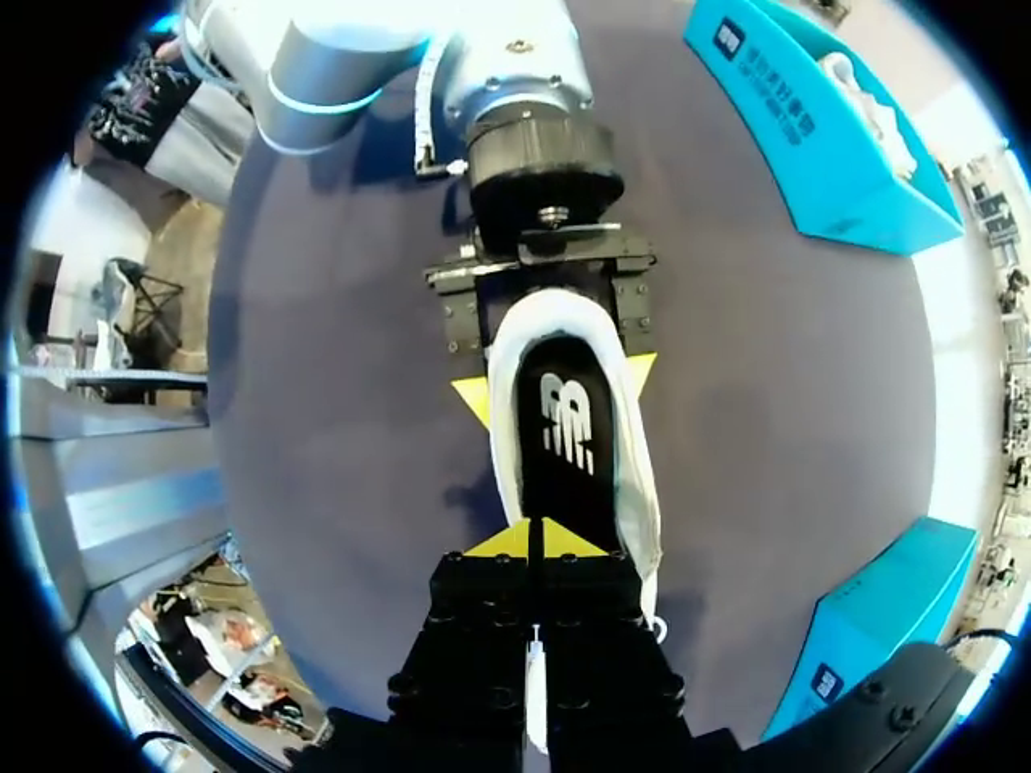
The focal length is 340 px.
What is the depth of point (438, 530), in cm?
23.7
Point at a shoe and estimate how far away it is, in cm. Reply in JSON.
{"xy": [571, 459], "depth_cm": 19.6}
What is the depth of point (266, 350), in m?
0.24
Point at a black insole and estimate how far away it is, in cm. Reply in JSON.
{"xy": [564, 395], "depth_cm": 19.5}
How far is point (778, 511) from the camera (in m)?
0.24
